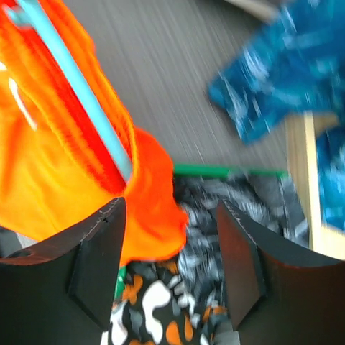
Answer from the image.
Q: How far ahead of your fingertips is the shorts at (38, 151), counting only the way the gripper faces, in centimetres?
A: The shorts at (38, 151): 16.8 centimetres.
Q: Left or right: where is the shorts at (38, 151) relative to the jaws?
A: For the shorts at (38, 151), it's left.
